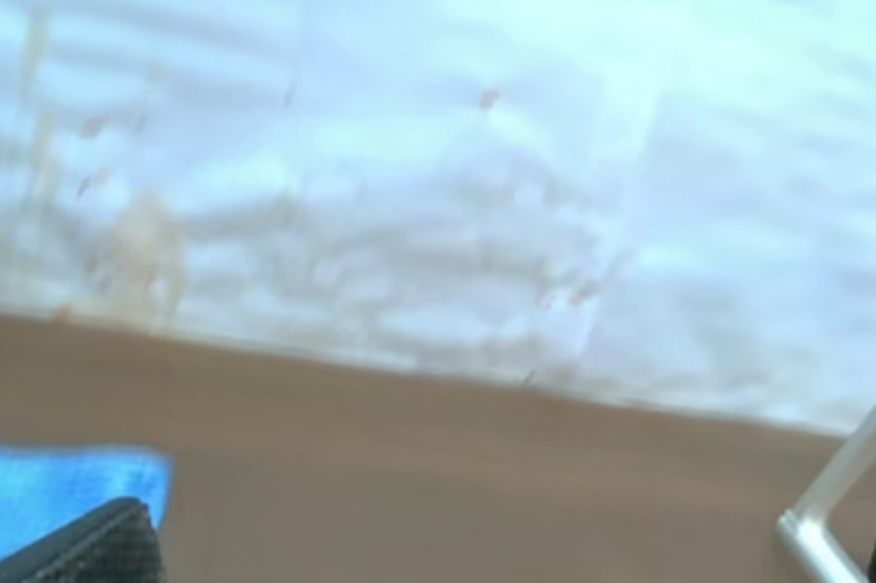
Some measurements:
Q: For the cloth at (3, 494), what's the left/right correction for the gripper, in centimeters? Use signs: + is left.
A: 29.2
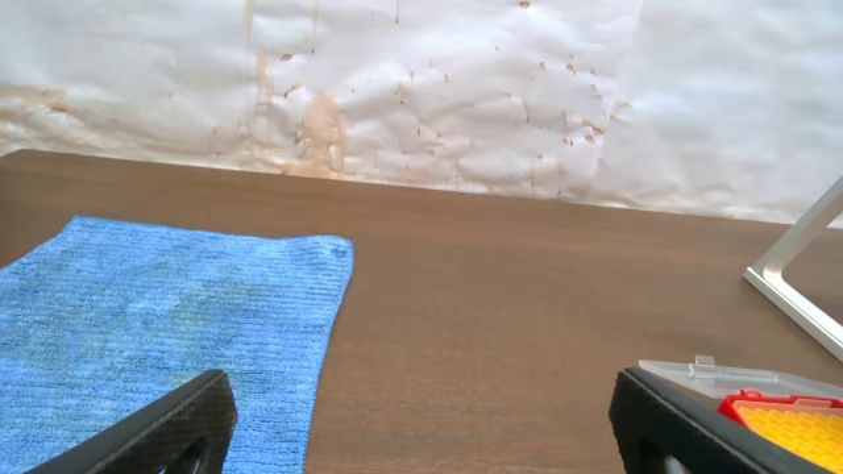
Q: For the cloth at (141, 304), what's the left/right correction for the gripper, in centimeters? Use signs: + is left.
A: 23.7
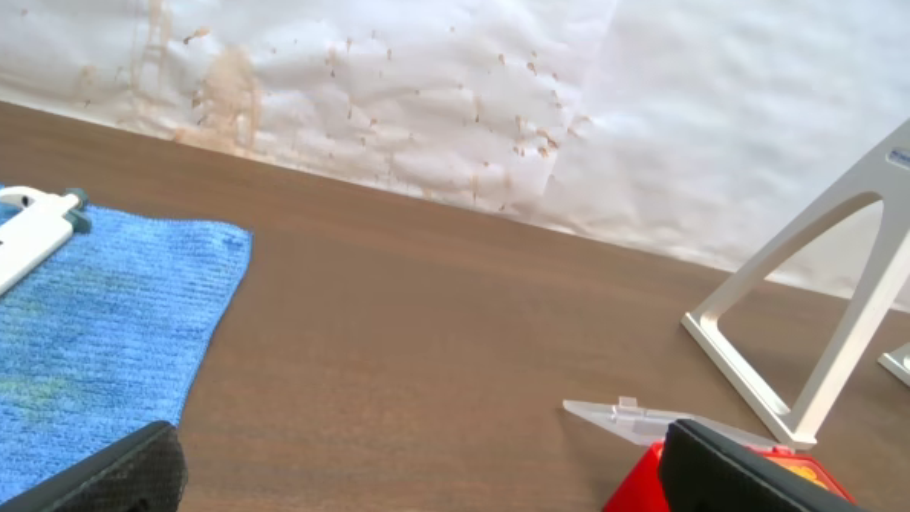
Q: For the fuzzy sky-blue terry cloth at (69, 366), what's the left/right correction for the gripper, in centimeters? Count left as positive.
A: 20.3
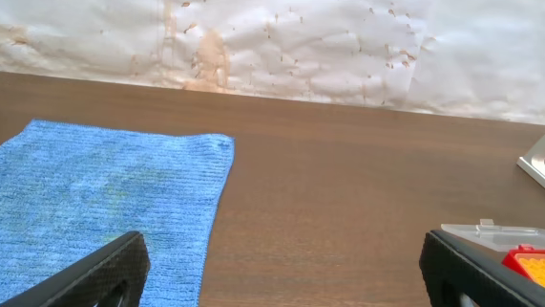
Q: For the fuzzy sky-blue terry cloth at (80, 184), what's the left/right correction for the gripper, in centimeters? Positive means left.
A: 23.7
